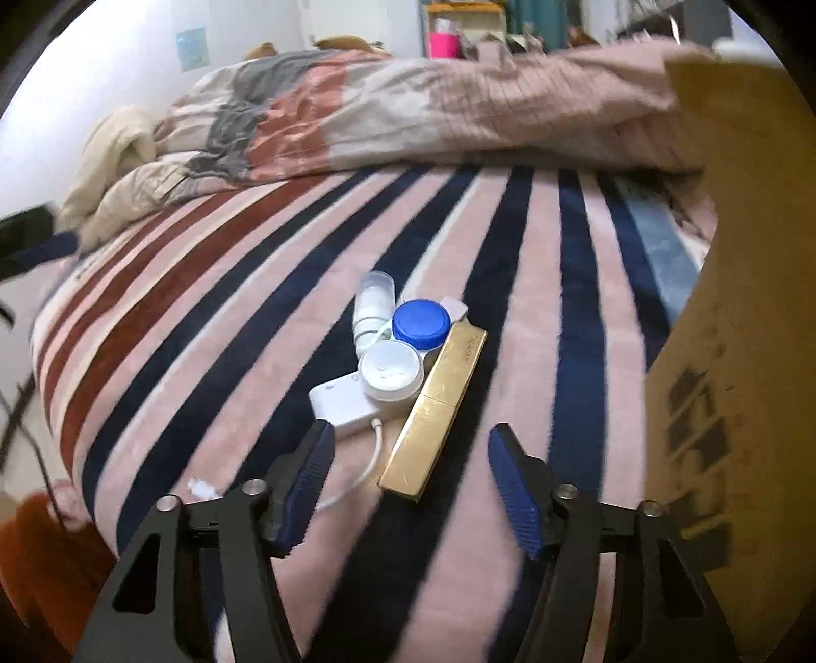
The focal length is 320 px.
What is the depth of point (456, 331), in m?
0.152
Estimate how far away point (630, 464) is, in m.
0.120
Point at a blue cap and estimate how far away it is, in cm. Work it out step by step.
Location: (421, 323)
Edges: (395, 310), (446, 335)
Span in pixels = sqrt((446 - 395)^2 + (335 - 310)^2) = 57 px
True span ≈ 3.0 cm
Distance from the camera = focal length * true span / span in pixels = 320 * 3.0 / 57 = 16.8 cm
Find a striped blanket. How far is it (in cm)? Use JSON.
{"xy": [182, 348], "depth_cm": 19.4}
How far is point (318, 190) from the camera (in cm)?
36.2
